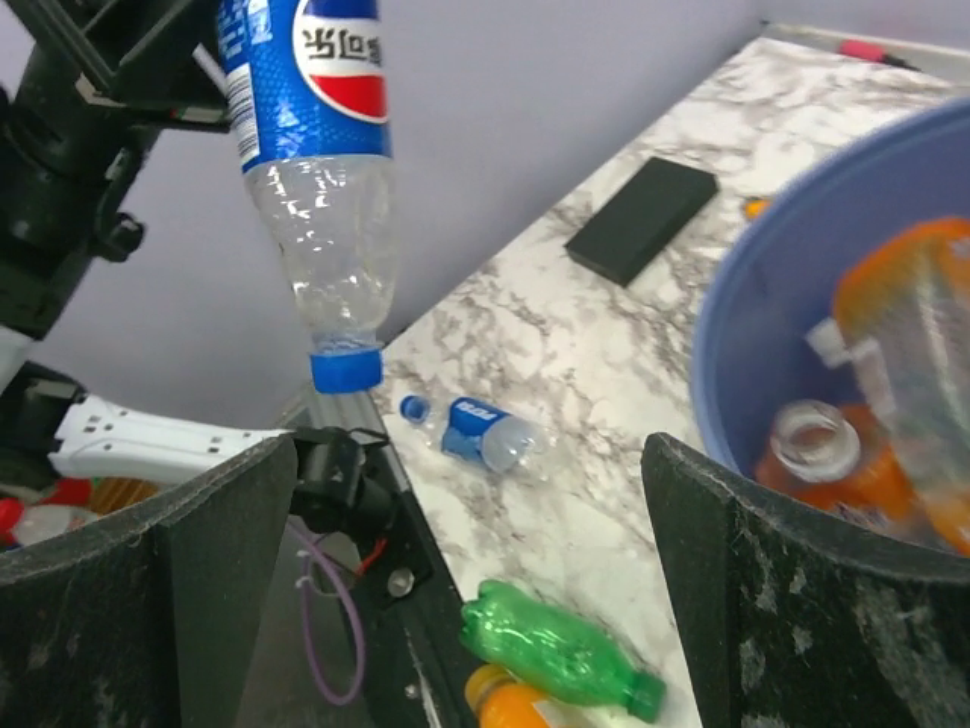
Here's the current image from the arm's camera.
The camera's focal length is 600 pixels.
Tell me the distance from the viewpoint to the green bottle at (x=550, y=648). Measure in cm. 44.4 centimeters
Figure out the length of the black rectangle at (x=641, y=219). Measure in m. 0.161 meters
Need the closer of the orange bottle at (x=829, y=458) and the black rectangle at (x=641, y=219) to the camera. the orange bottle
